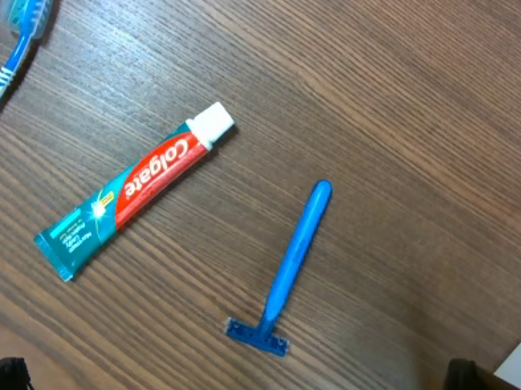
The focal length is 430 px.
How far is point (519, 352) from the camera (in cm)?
27.8
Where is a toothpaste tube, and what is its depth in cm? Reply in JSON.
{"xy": [70, 240], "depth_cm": 26.2}
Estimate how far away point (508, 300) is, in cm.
27.7
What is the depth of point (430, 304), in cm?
27.7
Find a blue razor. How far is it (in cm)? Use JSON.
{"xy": [256, 337], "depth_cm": 26.8}
